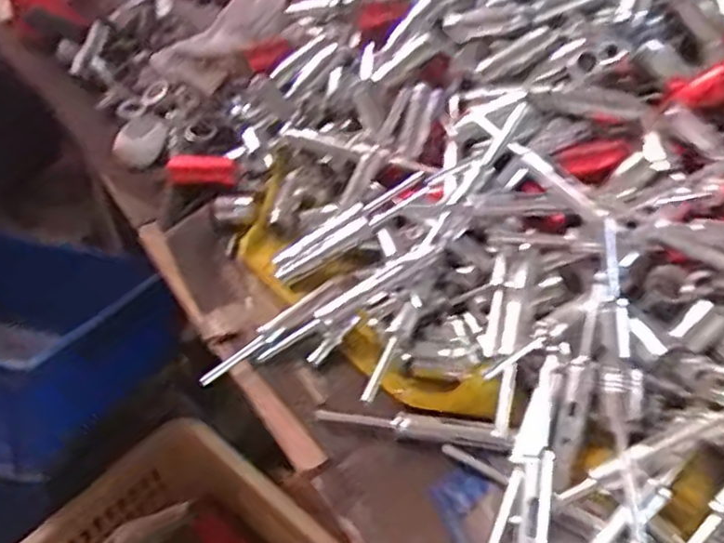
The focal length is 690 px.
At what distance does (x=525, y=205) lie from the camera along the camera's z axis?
0.520 metres

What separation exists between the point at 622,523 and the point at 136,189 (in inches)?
20.14

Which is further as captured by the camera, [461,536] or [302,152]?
[302,152]

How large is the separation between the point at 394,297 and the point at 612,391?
0.180 meters

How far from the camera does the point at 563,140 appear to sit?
0.544 metres

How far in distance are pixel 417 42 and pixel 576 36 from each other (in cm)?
14.4

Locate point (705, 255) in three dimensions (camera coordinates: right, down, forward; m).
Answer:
(0.232, -0.011, 0.465)

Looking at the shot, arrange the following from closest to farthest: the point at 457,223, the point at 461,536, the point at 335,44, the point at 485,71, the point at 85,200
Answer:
the point at 461,536, the point at 457,223, the point at 485,71, the point at 335,44, the point at 85,200

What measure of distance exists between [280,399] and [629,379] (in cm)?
24.4

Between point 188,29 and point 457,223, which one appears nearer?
point 457,223

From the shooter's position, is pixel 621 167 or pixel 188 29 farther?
pixel 188 29

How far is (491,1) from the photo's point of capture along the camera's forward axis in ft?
2.051

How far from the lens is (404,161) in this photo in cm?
60.9

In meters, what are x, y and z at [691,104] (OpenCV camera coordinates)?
(0.262, -0.133, 0.548)

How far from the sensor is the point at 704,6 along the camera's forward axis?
0.604 m

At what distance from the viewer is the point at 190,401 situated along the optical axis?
1.060m

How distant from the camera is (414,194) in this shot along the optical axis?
1.865 feet

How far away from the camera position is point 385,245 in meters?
0.579

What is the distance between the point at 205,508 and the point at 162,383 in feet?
0.571

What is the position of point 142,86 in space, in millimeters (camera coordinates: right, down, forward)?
(-229, -193, 726)

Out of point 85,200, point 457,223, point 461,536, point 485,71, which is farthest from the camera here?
point 85,200

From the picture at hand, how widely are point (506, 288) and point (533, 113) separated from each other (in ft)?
0.520

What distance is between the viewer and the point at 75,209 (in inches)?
54.55
